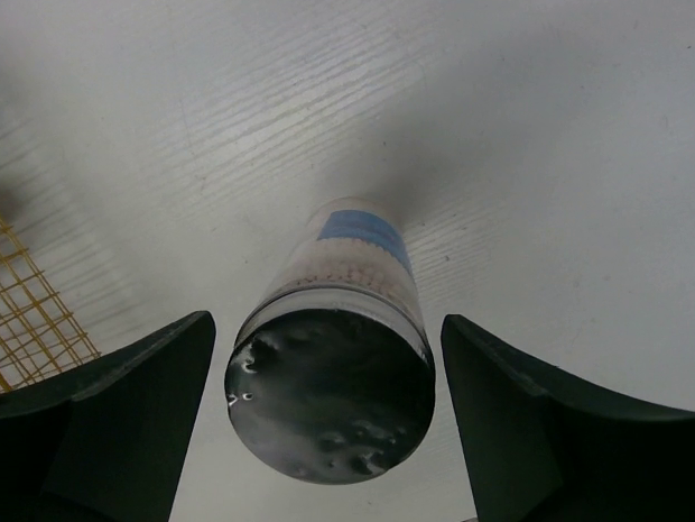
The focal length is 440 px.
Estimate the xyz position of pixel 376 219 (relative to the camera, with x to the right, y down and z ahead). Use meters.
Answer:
(0.013, -0.019, 0.206)

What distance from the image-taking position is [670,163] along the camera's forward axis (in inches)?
9.07

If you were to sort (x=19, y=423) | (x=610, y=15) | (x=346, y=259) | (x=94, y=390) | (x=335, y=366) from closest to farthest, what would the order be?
(x=19, y=423), (x=94, y=390), (x=335, y=366), (x=346, y=259), (x=610, y=15)

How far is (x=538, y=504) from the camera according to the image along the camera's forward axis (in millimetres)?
77

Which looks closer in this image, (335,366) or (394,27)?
(335,366)

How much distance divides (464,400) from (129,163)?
220 mm

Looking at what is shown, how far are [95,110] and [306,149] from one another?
4.62 inches

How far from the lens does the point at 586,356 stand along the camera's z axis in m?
0.267

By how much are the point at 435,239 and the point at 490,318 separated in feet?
0.197

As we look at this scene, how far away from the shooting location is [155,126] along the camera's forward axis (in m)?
0.239

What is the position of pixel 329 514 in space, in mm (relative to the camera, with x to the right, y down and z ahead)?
(-14, 188, 318)

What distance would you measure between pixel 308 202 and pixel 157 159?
0.088 m

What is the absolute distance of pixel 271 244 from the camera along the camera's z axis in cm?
25.6

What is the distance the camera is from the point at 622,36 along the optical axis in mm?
214

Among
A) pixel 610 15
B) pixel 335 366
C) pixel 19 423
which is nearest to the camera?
pixel 19 423

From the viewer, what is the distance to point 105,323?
10.95 inches

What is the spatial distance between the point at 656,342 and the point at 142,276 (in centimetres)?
31.5

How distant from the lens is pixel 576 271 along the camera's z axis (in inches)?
9.89

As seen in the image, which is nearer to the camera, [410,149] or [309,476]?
[309,476]

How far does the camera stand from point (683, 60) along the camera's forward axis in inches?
8.49

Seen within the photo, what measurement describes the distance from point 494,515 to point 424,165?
177 mm

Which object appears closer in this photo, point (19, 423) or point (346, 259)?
point (19, 423)

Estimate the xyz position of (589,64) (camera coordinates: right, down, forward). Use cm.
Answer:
(12.0, -9.7, 21.8)
